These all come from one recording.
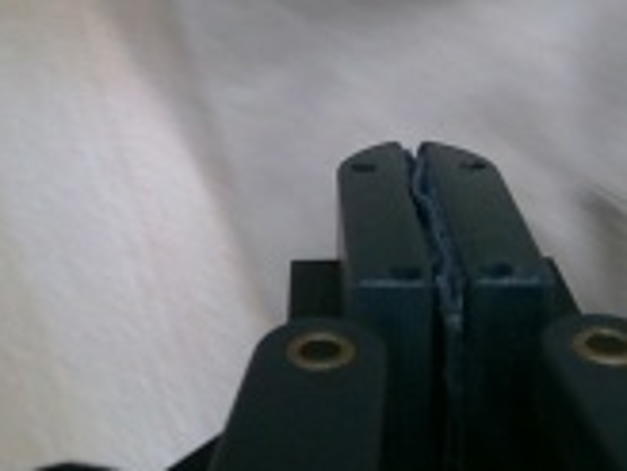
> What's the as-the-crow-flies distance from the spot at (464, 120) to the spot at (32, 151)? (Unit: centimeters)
Best guess: 7.2 cm.
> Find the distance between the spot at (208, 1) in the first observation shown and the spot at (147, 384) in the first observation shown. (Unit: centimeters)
Estimated: 6.3 cm.
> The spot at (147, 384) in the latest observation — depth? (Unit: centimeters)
That's 13.2 cm.
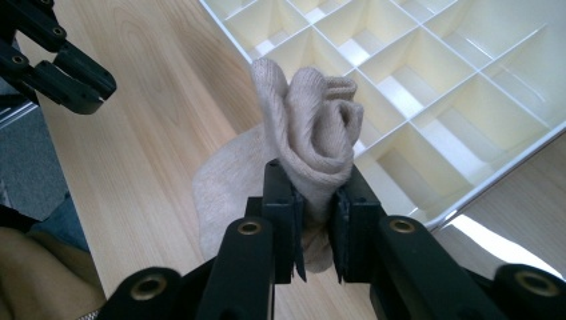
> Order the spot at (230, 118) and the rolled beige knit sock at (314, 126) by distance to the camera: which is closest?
Pretty sure it's the rolled beige knit sock at (314, 126).
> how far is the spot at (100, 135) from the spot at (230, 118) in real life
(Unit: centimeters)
That's roughly 14.1 cm.
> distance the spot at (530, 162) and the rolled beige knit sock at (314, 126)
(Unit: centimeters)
Roughly 23.2 cm.
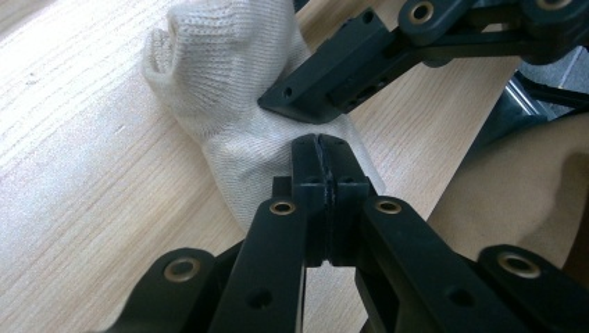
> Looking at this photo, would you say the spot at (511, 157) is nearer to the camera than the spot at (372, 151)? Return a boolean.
false
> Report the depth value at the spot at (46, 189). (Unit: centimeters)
It's about 9.8 cm away.
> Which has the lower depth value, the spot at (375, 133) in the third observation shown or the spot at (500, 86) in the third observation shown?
The spot at (375, 133) in the third observation shown is closest.
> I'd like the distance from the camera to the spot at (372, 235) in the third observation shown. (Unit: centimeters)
About 6.4 cm.
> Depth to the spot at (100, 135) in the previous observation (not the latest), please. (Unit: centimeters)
The depth is 30.1 cm.
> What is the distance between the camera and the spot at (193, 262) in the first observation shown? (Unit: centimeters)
I'd say 13.4 cm.
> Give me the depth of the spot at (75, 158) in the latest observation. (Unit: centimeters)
10.2 cm, roughly.
